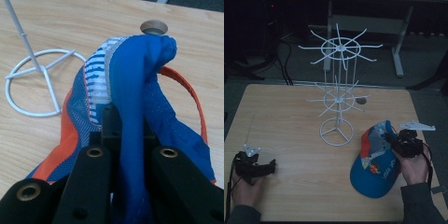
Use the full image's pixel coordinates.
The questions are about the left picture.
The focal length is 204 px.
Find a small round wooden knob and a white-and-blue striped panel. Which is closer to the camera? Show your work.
Small round wooden knob: at (153, 26), depth: about 37.8 cm
White-and-blue striped panel: at (98, 79), depth: about 11.4 cm
Compare the depths: 11.4 < 37.8
Answer: white-and-blue striped panel
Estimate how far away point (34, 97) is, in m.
0.31
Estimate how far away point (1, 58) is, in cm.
36.2
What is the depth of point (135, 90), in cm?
8.8
